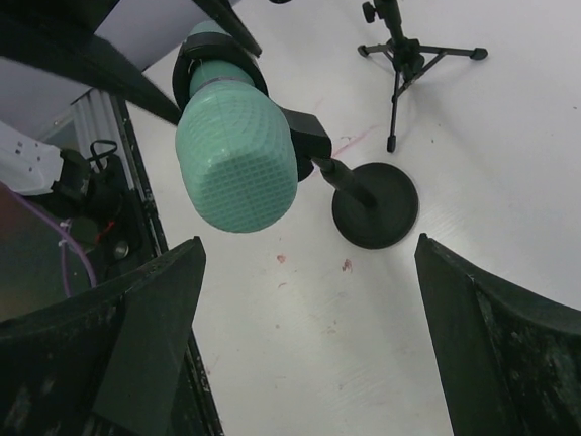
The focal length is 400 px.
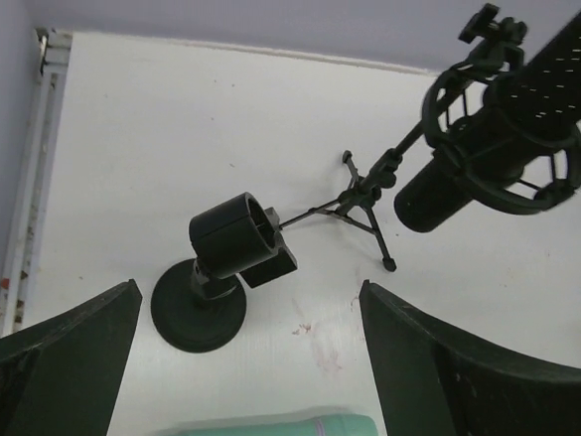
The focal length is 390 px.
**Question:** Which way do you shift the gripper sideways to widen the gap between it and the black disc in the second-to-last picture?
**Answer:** left

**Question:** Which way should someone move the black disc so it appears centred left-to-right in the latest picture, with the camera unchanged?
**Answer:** right

